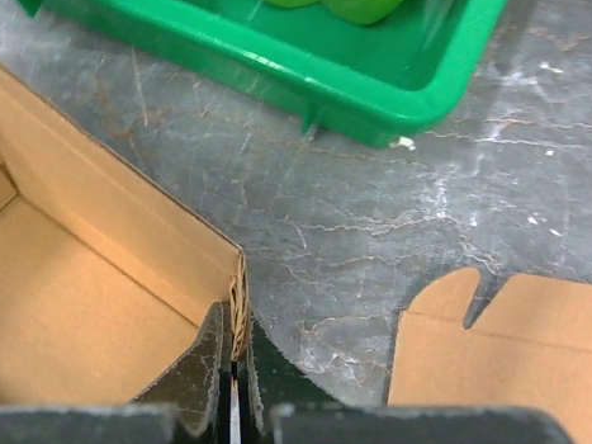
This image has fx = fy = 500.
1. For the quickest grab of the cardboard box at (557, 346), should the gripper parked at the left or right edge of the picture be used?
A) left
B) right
B) right
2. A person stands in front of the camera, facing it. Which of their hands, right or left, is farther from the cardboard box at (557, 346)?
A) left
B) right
B) right
